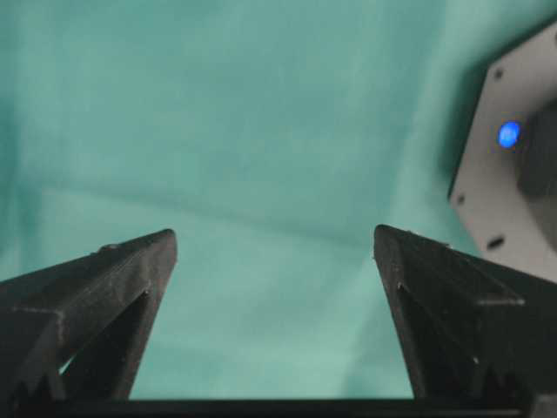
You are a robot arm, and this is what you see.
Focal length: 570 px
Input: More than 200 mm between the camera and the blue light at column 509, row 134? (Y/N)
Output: Y
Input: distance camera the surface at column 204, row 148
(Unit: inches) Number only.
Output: 15.4
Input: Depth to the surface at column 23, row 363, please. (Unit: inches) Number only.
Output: 3.3
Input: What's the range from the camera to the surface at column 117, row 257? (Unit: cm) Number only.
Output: 12.3
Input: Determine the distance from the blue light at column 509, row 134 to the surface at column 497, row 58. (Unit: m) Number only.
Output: 0.049
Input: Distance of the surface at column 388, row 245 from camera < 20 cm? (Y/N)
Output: Y
